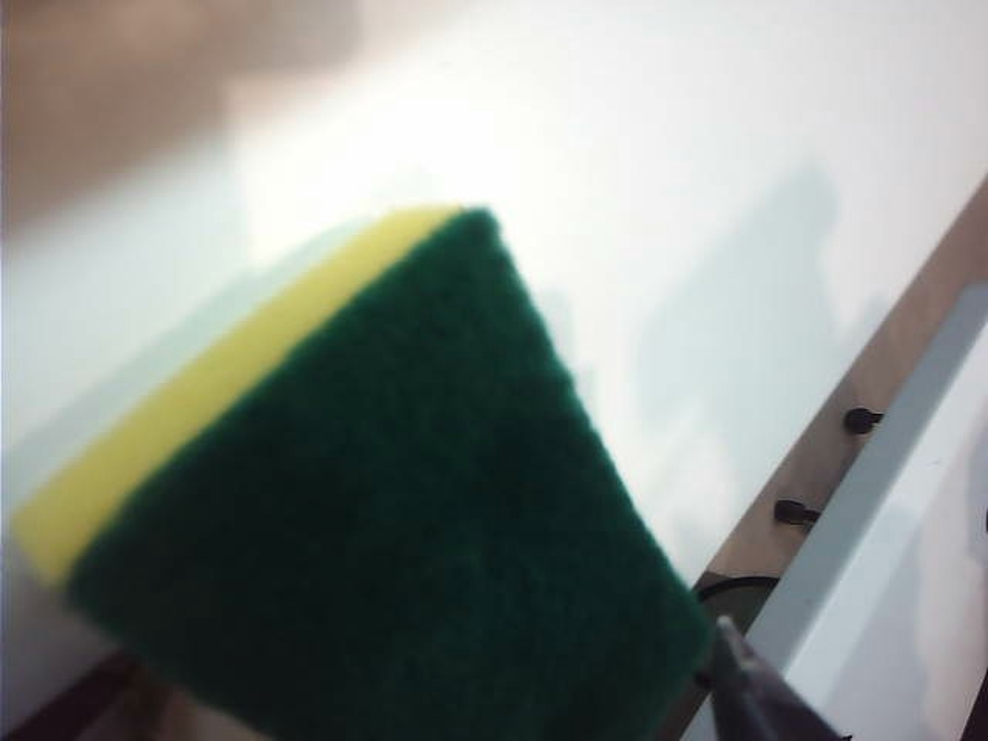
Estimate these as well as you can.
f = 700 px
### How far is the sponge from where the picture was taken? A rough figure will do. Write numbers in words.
ninety-six millimetres

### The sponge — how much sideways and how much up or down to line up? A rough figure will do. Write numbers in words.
eleven millimetres left, then fourteen millimetres up

